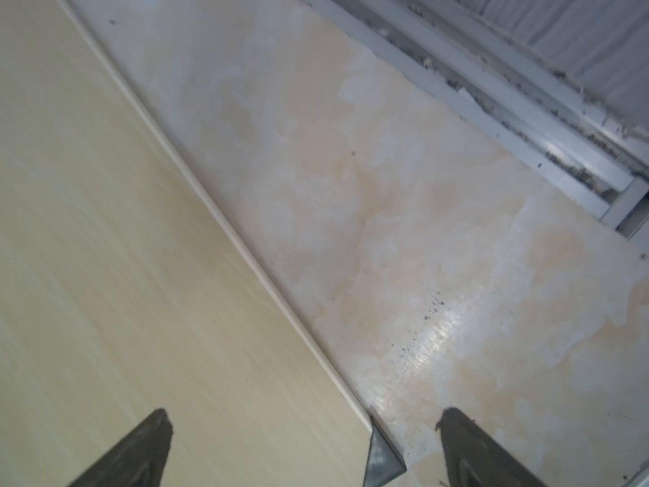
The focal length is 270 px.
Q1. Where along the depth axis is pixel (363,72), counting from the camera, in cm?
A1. It's roughly 16.2 centimetres from the lens.

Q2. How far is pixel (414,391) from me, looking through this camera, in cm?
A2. Looks like 16.4 centimetres.

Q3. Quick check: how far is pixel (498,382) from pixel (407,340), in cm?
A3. It comes to 5.6 centimetres.

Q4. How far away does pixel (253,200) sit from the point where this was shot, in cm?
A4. Its depth is about 16.8 centimetres.

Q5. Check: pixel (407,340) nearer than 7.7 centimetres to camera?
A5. Nope

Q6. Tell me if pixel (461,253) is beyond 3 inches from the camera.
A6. Yep

